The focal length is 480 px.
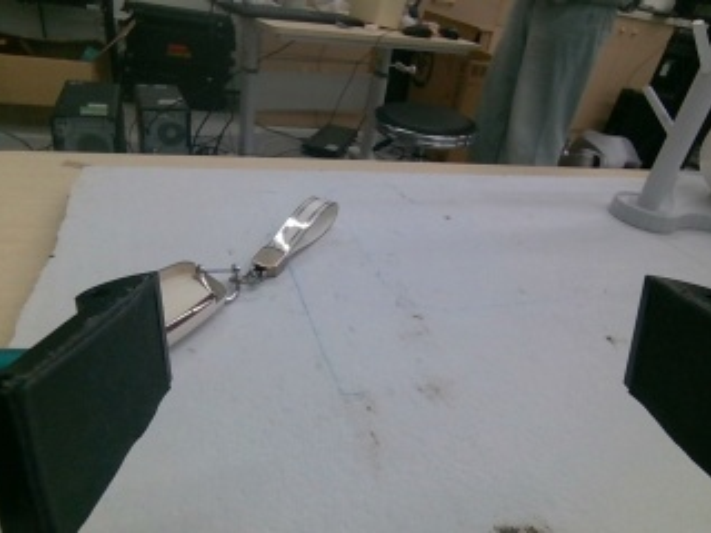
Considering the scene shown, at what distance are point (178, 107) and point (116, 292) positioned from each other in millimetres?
1599

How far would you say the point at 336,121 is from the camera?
8.232 feet

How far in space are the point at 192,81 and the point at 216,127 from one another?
394mm

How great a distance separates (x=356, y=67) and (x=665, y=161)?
2.18 meters

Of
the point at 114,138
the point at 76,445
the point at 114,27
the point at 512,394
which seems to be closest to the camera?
the point at 76,445

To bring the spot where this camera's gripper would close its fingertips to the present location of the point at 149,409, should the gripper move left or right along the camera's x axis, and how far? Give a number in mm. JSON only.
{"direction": "left", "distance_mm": 44}

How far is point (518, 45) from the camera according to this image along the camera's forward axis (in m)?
1.52

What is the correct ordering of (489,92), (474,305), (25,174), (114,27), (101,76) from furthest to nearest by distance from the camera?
(114,27), (101,76), (489,92), (25,174), (474,305)

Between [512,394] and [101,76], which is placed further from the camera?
[101,76]

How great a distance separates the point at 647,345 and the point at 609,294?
26.7 centimetres

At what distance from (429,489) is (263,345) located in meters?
0.10

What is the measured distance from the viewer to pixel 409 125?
132.5cm

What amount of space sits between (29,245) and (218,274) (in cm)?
13.5

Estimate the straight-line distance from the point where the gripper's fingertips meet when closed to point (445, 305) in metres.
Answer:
0.17

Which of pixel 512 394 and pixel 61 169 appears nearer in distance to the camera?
pixel 512 394

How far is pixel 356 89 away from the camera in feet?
8.04

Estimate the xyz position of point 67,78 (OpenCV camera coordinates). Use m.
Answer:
(-1.275, -0.833, 2.089)

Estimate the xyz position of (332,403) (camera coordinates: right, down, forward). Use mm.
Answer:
(-10, 58, 205)

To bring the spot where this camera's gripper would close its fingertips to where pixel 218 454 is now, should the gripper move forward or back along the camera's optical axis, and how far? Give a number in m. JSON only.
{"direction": "forward", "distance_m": 0.062}

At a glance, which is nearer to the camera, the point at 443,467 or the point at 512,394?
the point at 443,467

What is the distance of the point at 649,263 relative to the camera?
1.238 ft

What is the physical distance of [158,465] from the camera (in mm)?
167

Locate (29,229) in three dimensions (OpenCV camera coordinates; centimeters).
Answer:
(-21.8, -2.5, 31.6)

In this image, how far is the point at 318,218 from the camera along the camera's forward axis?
1.047 feet

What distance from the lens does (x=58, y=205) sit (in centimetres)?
34.9

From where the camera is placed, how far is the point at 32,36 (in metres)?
2.46

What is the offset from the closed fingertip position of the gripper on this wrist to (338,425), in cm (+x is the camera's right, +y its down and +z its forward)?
(-1.5, 5.8, 8.3)
